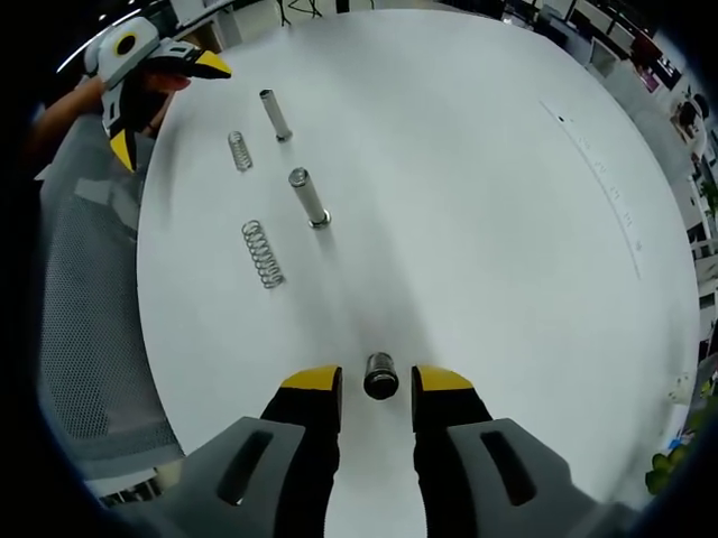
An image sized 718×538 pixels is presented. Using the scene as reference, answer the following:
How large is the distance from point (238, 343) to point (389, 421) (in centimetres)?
12.1

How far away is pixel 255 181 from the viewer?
0.185m

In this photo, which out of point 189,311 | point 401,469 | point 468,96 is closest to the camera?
point 401,469

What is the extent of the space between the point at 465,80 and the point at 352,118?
0.588 feet

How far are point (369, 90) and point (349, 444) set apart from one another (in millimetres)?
333

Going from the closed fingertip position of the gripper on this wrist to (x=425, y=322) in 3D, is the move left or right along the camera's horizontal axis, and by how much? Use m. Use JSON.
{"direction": "right", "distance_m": 0.035}

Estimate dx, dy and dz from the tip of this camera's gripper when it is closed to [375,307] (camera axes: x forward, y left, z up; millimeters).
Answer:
(31, -1, 34)

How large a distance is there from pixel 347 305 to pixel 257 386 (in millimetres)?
91

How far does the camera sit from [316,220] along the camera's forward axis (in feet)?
0.537

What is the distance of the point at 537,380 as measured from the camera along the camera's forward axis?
5.41 inches

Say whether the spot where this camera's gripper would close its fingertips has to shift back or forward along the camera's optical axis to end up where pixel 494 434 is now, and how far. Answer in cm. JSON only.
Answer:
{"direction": "back", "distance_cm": 7.6}

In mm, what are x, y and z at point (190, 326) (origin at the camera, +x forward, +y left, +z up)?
(153, 148, -51)

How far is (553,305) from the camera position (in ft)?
0.501

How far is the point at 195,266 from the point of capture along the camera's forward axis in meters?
0.167

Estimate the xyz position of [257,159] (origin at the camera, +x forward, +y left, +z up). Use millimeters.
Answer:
(192, 104, 100)

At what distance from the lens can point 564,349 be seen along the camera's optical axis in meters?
0.142

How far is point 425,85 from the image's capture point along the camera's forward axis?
0.218 metres

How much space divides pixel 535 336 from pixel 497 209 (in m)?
0.109

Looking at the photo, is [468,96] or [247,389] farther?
[468,96]

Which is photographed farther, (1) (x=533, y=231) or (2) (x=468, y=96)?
(2) (x=468, y=96)

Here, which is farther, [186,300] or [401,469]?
[186,300]

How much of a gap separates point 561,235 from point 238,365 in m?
0.297

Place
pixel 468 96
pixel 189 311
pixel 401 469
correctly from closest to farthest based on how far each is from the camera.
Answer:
1. pixel 401 469
2. pixel 189 311
3. pixel 468 96

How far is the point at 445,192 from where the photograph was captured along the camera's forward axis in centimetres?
17.8

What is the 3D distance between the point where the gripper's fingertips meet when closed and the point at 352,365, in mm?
26

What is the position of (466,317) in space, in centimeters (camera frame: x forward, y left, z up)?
(15.3, -6.8, -3.6)

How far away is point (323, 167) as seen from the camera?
186 mm
